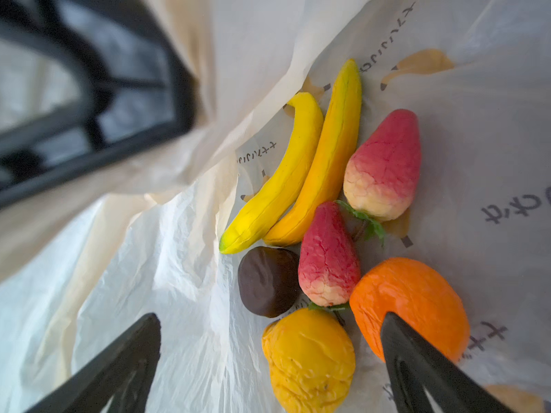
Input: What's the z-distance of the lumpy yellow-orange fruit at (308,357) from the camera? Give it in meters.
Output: Approximately 0.151 m.
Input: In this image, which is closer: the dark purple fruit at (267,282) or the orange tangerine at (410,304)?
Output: The orange tangerine.
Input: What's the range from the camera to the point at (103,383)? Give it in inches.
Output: Approximately 2.6 in.
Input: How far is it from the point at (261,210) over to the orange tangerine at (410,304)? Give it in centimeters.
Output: Approximately 13.6 cm.
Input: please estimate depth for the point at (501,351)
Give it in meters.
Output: Approximately 0.130 m.
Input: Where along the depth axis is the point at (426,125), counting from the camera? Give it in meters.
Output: Approximately 0.172 m.
